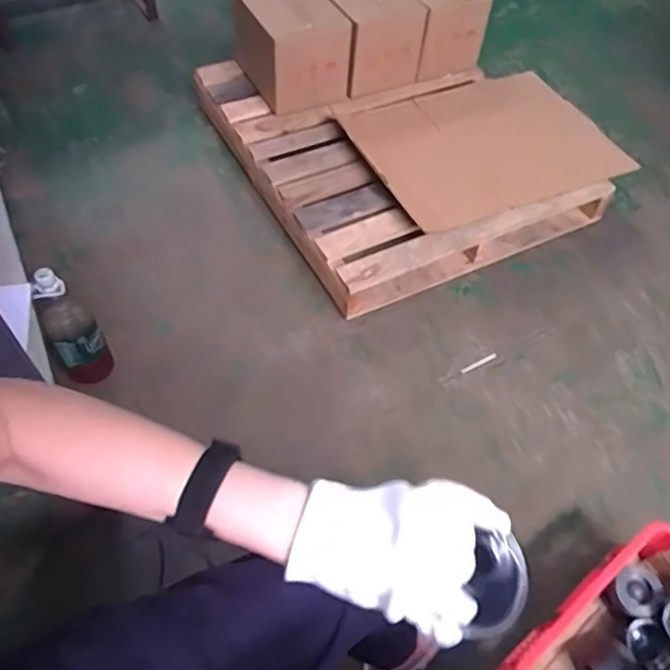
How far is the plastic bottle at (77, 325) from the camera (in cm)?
124.8
